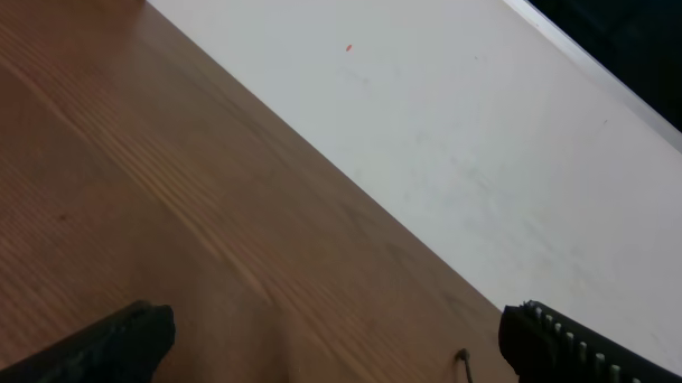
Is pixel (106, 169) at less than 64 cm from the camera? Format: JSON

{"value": true}

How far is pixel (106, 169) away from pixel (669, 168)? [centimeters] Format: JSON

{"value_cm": 69.1}

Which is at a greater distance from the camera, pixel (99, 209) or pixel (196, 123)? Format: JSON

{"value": "pixel (196, 123)"}

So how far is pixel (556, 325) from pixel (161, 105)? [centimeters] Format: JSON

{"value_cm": 46.7}

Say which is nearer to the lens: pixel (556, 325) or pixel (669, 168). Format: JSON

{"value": "pixel (556, 325)"}

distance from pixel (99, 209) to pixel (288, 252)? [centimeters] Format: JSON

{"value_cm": 17.9}

